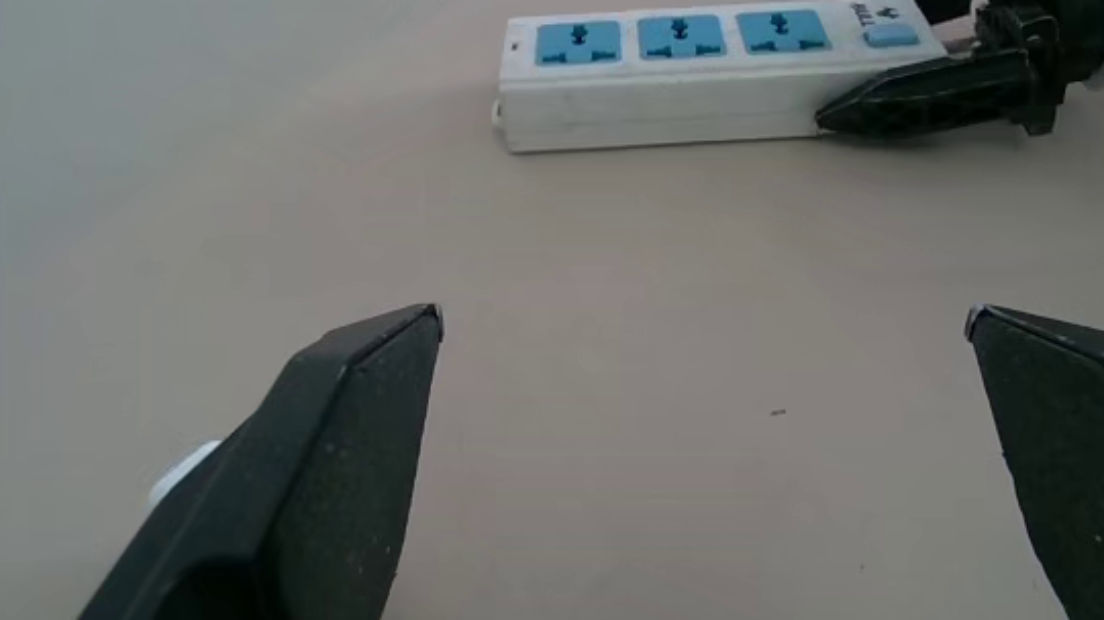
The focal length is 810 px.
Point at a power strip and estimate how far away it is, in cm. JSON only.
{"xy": [729, 70], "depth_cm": 31.8}
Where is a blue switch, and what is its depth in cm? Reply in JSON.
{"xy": [882, 35], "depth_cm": 32.3}
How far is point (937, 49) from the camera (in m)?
0.316
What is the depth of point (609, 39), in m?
0.335
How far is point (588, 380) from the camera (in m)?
0.253
